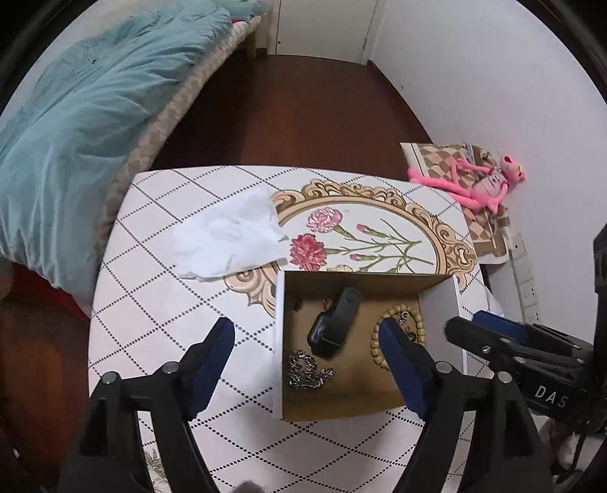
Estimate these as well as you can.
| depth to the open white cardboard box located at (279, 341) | 6.4 inches |
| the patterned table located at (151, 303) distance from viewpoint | 8.7 inches |
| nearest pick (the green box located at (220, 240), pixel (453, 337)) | No green box in this image |
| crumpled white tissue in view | Yes |
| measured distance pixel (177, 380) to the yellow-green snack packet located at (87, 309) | Yellow-green snack packet not visible |
